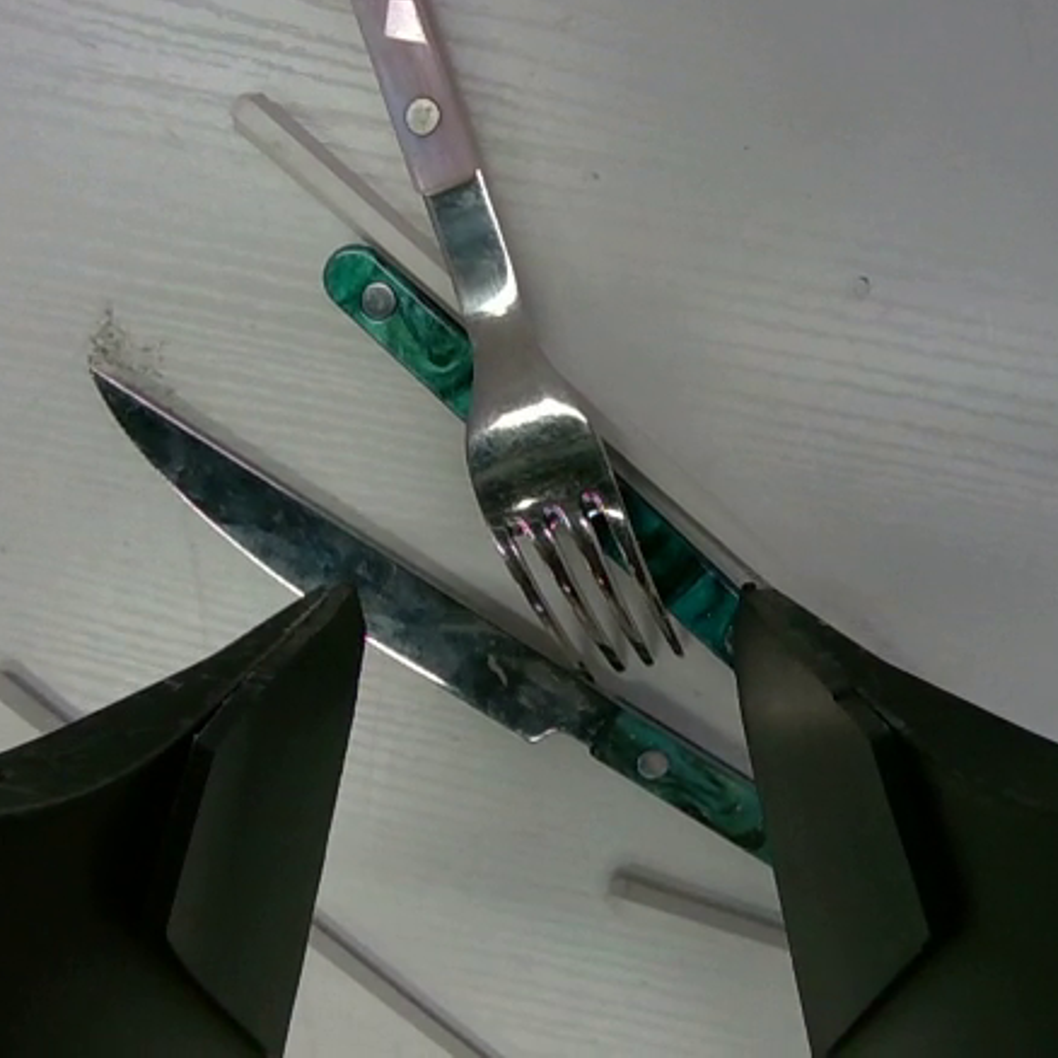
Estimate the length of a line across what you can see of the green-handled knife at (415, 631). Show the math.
Physical span ≈ 1.7 cm
Edges: (398, 658), (443, 592)
Span in the image = √((443 - 398)² + (658 - 592)²) = 80 px
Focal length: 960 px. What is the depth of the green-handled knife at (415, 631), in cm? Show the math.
Distance = focal length × physical span / span in the image = 960 × 1.7 / 80 = 20.4 cm
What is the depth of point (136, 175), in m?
0.175
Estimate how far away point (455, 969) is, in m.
0.207
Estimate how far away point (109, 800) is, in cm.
7.0
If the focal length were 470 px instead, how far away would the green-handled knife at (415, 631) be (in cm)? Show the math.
Distance = focal length × physical span / span in the image = 470 × 1.7 / 80 = 10.0 cm
